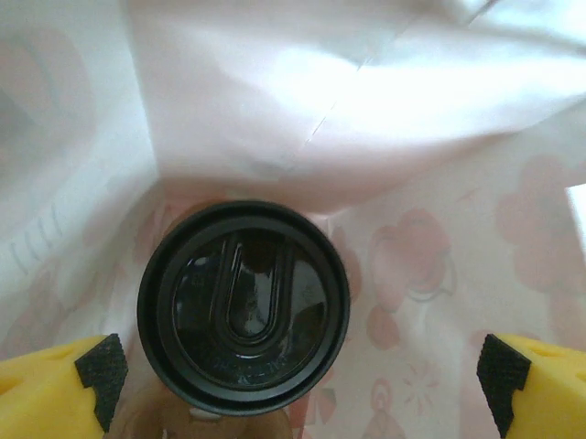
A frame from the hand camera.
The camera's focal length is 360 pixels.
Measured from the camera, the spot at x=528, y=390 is 7.5 centimetres away.
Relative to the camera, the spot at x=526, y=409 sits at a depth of 7.6 centimetres.
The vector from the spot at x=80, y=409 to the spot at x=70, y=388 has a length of 0.6 centimetres.
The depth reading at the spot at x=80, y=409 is 7.7 centimetres.
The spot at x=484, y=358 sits 9.2 centimetres from the camera.
